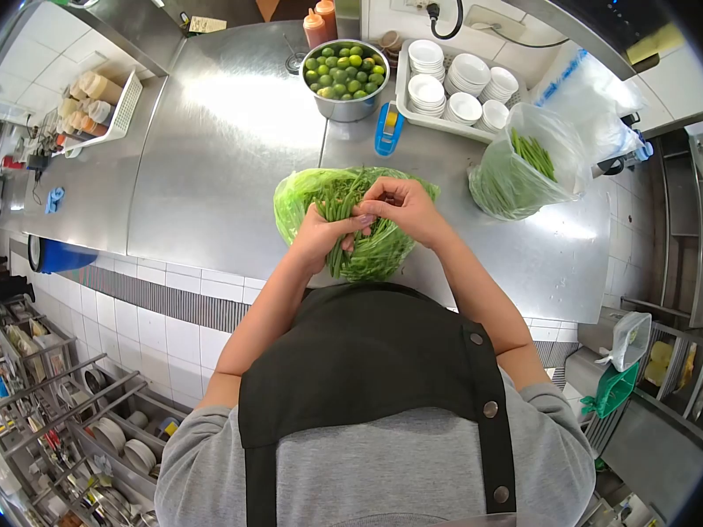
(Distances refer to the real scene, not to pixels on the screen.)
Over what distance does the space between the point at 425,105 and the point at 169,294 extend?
5.749 feet

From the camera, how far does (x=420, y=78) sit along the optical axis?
457mm

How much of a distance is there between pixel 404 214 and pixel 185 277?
1.555 meters

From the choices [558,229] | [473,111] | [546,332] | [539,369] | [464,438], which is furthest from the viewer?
[546,332]

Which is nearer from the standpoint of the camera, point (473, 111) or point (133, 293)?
point (473, 111)

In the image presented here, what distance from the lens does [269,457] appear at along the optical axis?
6.15 inches

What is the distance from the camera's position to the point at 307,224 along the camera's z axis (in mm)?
379

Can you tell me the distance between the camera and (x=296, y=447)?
0.161 metres

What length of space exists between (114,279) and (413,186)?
2.187 metres

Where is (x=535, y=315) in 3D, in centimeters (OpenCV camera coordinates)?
(48.4, 13.1, 58.1)

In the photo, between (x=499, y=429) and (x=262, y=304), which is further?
(x=262, y=304)

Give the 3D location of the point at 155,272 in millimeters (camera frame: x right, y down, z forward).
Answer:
(-1305, 54, 1455)

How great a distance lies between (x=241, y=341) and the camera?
14.36 inches

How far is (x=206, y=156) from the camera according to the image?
0.561 m

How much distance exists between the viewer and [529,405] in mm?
196

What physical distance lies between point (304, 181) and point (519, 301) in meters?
0.577

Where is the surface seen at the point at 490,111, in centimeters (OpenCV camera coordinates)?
(29.6, -32.1, 45.1)

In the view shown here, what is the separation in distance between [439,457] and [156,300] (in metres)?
1.907

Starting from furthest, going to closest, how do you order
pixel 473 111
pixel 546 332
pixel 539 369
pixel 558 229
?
pixel 546 332
pixel 558 229
pixel 473 111
pixel 539 369

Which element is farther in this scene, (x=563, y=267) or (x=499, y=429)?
(x=563, y=267)

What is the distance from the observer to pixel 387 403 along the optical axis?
7.33 inches

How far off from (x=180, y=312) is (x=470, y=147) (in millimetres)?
1789

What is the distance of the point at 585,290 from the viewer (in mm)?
579
